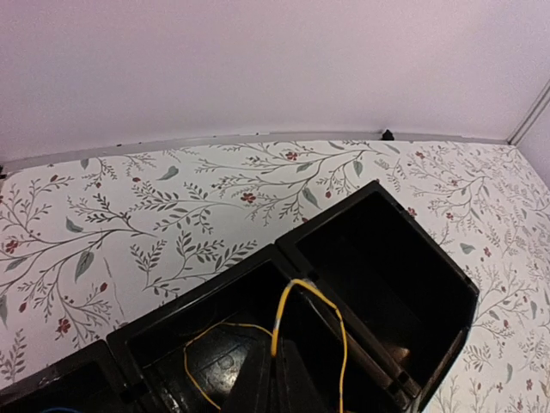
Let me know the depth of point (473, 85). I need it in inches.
18 inches.

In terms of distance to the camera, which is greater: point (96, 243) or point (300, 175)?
Point (300, 175).

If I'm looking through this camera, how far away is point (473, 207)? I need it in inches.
16 inches.

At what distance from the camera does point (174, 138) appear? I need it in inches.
14 inches.

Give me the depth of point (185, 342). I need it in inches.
8 inches.

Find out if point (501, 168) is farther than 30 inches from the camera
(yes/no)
No.

